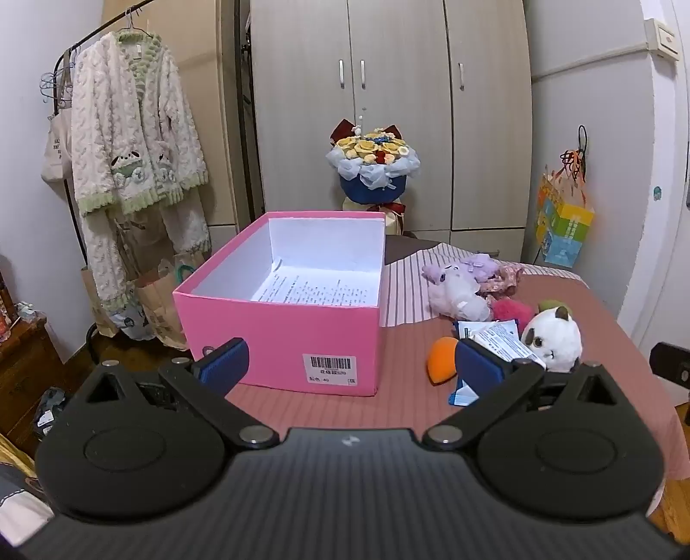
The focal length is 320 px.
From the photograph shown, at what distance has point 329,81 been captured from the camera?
38.62 inches

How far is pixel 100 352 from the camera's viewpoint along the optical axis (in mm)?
1250

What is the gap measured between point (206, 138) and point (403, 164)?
82.3cm

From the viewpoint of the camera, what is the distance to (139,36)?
0.73 m

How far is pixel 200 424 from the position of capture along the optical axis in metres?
0.06

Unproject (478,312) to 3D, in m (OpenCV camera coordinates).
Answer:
(0.163, 0.060, 0.378)

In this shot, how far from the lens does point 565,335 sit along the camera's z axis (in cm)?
27.1

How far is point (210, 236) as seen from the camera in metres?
1.33

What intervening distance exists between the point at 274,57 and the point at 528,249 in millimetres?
1256

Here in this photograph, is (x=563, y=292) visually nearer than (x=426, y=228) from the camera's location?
Yes

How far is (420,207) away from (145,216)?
116.4 cm

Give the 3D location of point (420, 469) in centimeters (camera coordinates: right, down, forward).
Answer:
(1.3, 3.7, 4.9)

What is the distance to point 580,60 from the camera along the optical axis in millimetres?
644

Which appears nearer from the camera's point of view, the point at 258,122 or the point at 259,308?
the point at 259,308

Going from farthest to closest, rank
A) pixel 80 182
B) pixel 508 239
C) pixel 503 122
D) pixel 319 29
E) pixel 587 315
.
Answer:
pixel 508 239
pixel 503 122
pixel 319 29
pixel 80 182
pixel 587 315

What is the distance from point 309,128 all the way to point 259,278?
2.404ft

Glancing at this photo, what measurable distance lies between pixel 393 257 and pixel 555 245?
54.9cm

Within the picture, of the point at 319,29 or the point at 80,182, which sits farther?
the point at 319,29

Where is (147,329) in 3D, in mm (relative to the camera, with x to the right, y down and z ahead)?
(-843, 270, 1140)

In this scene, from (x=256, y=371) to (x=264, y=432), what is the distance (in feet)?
0.88

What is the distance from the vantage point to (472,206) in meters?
1.17

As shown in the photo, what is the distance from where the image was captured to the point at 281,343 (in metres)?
0.28

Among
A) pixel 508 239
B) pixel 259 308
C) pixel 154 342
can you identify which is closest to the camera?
pixel 259 308
